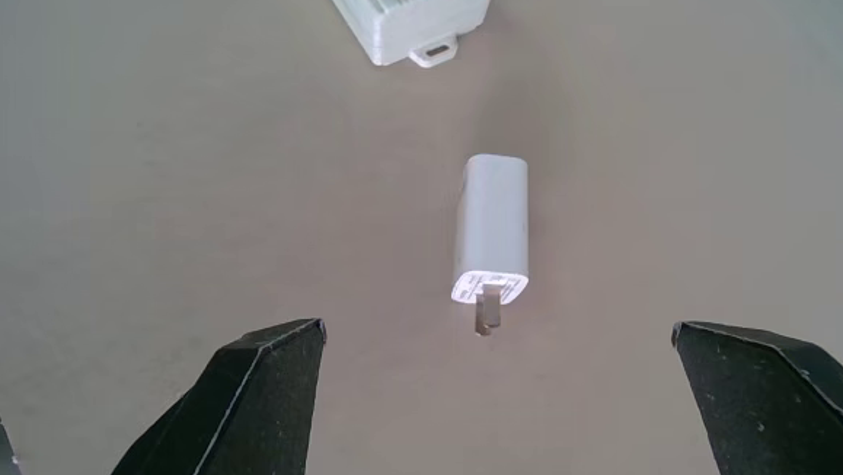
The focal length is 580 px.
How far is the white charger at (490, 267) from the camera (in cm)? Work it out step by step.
Actual size ≈ 6.9 cm
Edges: (486, 334), (498, 154)
Size in the image = √((498 - 486)² + (334 - 154)²) = 180 px
Depth = focal length × actual size / size in the image = 580 × 6.9 / 180 = 22.2 cm
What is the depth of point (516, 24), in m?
0.277
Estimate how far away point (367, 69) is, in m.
0.252
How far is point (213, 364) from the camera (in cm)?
7.2
